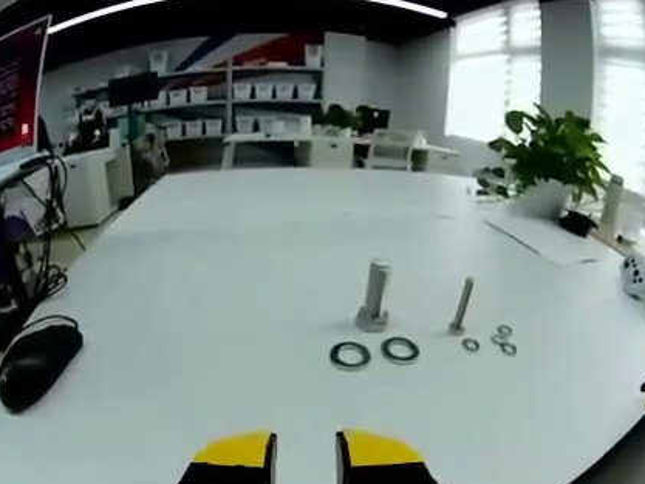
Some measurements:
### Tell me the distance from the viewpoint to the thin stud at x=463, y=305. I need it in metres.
Around 0.299 m

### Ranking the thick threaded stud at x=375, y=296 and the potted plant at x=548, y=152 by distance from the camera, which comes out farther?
The potted plant

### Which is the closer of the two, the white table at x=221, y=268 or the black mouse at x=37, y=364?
The black mouse

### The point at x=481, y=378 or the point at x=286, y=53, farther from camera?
The point at x=286, y=53

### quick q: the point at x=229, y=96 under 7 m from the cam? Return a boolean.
True

